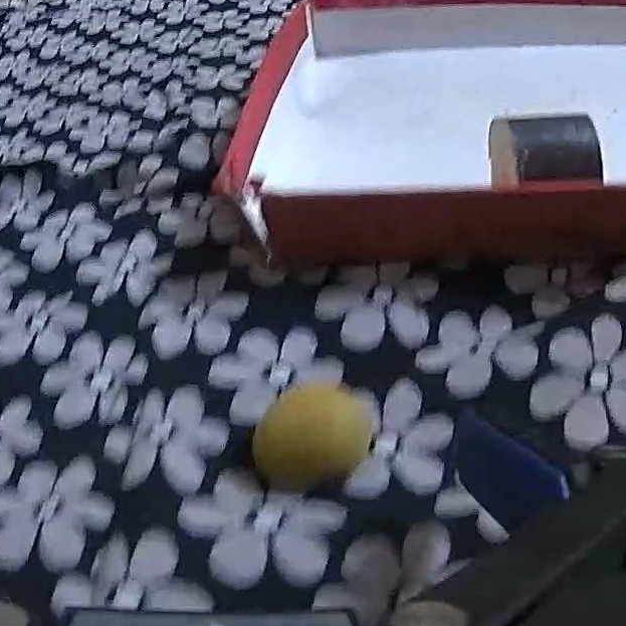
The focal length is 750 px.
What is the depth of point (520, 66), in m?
0.348
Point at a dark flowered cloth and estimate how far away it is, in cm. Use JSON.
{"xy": [34, 288], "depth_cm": 27.6}
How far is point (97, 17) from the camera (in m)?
0.562
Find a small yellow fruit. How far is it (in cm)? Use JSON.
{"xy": [313, 434], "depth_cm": 17.8}
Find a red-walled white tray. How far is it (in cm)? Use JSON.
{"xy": [617, 228], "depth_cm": 20.9}
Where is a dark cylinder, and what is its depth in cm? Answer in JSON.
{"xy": [549, 150], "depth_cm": 22.9}
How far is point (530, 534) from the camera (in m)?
0.072
